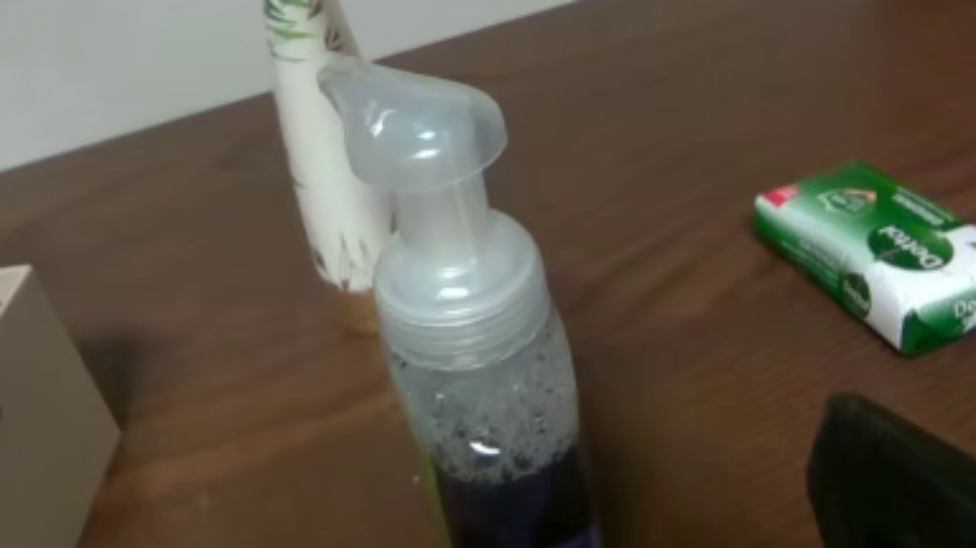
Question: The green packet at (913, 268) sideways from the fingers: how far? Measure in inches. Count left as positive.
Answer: -7

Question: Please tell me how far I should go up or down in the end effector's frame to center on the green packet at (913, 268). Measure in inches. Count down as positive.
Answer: 4

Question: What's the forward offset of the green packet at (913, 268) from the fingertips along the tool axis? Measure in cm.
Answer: 18

